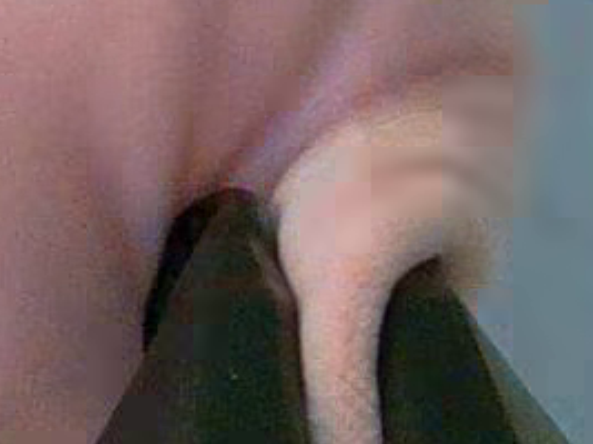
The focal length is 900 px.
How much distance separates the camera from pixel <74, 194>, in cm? 8.8 centimeters
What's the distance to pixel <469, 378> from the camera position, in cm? 6.8 centimeters
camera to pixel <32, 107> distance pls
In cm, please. 8.9 centimeters
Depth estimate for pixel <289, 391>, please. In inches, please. 2.6 inches
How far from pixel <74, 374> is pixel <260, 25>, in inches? 1.6 inches
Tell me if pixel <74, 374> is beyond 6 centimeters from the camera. yes
